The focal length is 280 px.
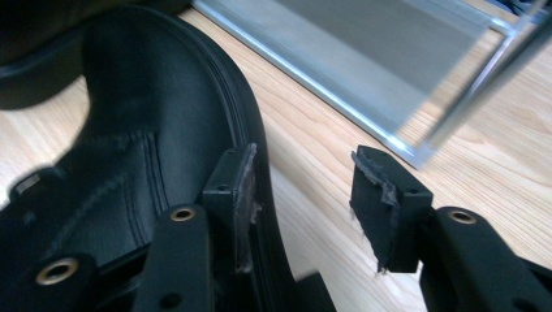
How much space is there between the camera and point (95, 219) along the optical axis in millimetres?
150

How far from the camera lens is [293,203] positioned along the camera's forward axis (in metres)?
0.206

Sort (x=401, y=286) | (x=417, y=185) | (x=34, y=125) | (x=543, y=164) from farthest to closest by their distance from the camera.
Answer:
(x=543, y=164) → (x=34, y=125) → (x=401, y=286) → (x=417, y=185)

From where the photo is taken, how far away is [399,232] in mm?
75

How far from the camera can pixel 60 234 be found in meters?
0.146

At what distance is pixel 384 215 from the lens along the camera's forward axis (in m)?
0.082

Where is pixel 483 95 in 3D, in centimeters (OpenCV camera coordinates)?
(12.0, -3.5, 16.2)

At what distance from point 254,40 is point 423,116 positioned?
179 mm

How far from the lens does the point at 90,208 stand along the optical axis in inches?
6.18

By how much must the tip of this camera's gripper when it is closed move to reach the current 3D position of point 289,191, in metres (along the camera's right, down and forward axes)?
(0.002, 0.020, 0.098)

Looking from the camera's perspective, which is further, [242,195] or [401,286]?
[401,286]

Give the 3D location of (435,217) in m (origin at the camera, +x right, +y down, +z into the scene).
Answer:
(0.039, 0.015, 0.069)

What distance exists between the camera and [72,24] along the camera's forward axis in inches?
8.64

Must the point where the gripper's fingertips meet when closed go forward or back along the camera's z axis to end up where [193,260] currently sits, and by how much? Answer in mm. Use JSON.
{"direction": "back", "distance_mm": 58}

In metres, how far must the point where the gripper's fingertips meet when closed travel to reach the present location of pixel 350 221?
0.110

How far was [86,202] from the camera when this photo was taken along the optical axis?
0.161 meters

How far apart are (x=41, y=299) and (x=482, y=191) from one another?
0.276 m

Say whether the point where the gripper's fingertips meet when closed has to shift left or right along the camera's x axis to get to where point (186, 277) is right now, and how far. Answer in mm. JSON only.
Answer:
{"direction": "left", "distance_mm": 25}

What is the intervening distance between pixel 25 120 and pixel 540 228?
40.6 cm

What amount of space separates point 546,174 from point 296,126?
0.221m

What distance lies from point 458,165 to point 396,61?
0.125m

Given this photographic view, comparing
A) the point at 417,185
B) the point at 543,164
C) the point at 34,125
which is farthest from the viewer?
the point at 543,164

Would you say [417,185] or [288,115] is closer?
[417,185]

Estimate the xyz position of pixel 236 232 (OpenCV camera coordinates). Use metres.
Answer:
(-0.010, 0.020, 0.073)

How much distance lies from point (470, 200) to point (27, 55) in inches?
13.97

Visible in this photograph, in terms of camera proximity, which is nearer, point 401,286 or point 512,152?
point 401,286

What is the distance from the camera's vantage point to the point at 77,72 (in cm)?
23.8
